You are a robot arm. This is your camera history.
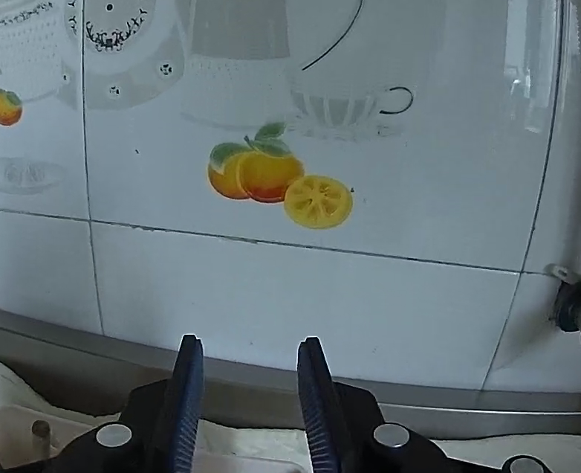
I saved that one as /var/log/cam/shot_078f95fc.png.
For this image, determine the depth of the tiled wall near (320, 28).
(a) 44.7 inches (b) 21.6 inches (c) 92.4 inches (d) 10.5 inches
d
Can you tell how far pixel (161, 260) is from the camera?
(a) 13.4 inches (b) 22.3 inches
a
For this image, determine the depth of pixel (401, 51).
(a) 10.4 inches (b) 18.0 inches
a
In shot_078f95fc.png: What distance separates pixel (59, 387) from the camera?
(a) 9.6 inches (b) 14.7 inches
b
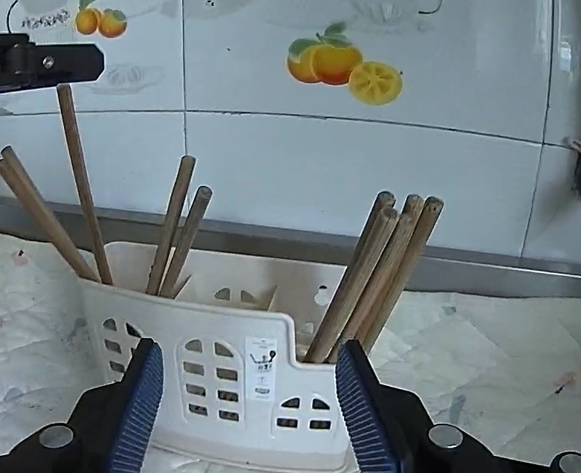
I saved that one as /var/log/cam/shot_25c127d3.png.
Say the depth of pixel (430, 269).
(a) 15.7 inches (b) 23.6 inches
a
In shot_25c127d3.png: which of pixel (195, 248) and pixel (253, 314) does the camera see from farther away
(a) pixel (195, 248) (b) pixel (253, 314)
a
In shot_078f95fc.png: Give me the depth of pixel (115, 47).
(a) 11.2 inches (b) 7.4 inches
a
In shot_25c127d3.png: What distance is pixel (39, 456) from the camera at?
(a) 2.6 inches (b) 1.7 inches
a
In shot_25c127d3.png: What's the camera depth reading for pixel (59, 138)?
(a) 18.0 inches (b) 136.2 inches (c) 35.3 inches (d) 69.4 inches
a
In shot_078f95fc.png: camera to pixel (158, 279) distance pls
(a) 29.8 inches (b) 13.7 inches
b
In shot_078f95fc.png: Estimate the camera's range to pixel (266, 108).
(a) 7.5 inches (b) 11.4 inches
b
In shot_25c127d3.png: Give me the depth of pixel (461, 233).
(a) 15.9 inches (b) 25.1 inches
a
